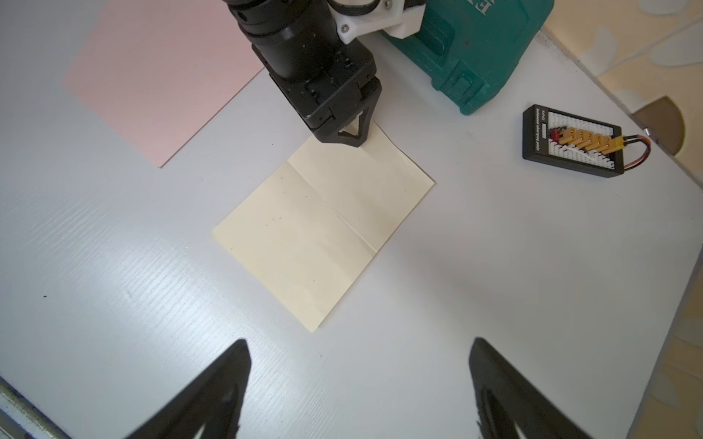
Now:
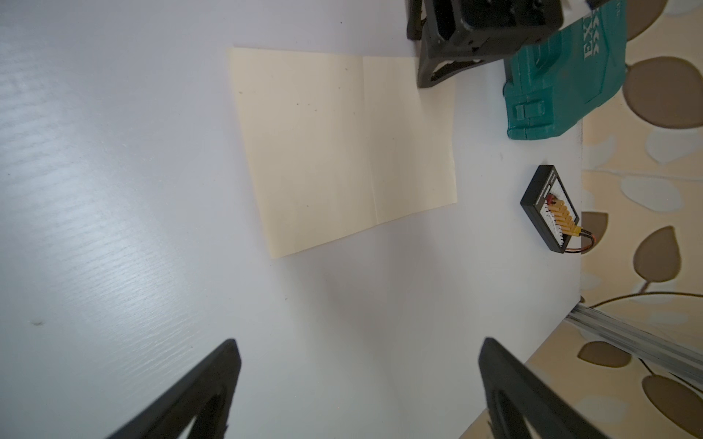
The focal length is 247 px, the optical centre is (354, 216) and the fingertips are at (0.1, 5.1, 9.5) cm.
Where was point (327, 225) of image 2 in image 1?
[332, 281]
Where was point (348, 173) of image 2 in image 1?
[326, 235]
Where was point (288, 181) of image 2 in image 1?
[286, 269]
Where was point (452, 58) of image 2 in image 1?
[337, 128]
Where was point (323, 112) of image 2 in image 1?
[283, 211]
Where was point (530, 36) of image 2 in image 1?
[357, 80]
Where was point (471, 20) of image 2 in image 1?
[308, 111]
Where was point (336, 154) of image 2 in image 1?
[309, 229]
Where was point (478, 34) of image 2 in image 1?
[319, 112]
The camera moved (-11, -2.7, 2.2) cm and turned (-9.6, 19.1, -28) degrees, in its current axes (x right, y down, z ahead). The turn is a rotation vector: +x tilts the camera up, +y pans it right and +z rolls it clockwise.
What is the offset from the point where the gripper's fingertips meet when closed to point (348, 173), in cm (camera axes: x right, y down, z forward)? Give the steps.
Same point in image 1: (326, 235)
Lens distortion: small
With the camera's turn undone = (326, 235) rotated by (9.6, -19.1, 28) degrees = (243, 156)
Disparity in x = 243 − 348 = -105 px
Pixels from centre = 243 − 354 = -111 px
Depth = (focal length × move right − pixels from centre × move ahead) ÷ disparity = (247 × (-11) − (-111) × 2.2) ÷ (-105) = (-2717 − (-244.2)) ÷ (-105) = -2472.8 ÷ (-105) = 23.6 cm
Right of the camera ≈ -0.6 cm
Down from the camera ≈ -3.8 cm
From the fingertips = (right, down, depth) − fingertips = (-0.6, -3.8, 23.6) − (0.1, 5.1, 9.5) = (-0.7, -8.9, 14.1) cm
Between the fingers? no
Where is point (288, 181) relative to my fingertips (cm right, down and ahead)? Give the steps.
Same point in image 1: (286, 269)
Lens distortion: small
With the camera's turn undone = (286, 269) rotated by (9.6, -19.1, 28) degrees = (178, 167)
Disparity in x = 178 − 288 = -110 px
Pixels from centre = 178 − 354 = -176 px
Depth = (focal length × move right − pixels from centre × move ahead) ÷ disparity = (247 × (-11) − (-176) × 2.2) ÷ (-110) = (-2717 − (-387.2)) ÷ (-110) = -2329.8 ÷ (-110) = 21.2 cm
Right of the camera ≈ -5.7 cm
Down from the camera ≈ -2.8 cm
From the fingertips = (right, down, depth) − fingertips = (-5.7, -2.8, 21.2) − (0.1, 5.1, 9.5) = (-5.8, -7.9, 11.7) cm
Between the fingers? no
